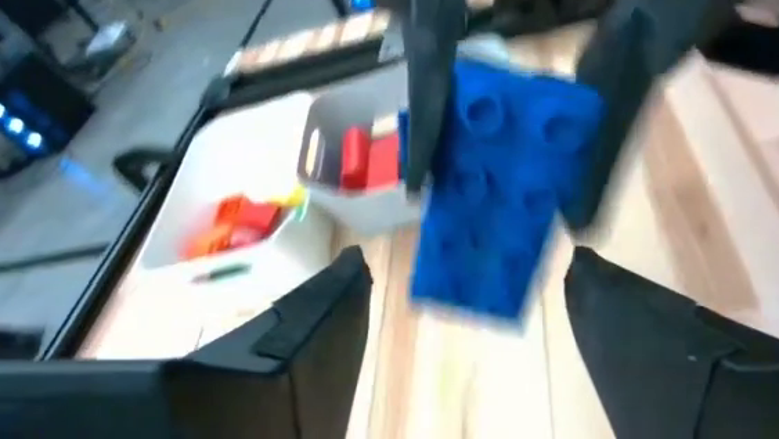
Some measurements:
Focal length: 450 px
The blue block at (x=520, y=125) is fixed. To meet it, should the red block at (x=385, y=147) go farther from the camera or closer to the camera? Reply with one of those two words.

closer

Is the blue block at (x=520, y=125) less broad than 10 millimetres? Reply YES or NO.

NO.

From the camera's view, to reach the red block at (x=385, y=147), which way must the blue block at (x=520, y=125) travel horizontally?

left

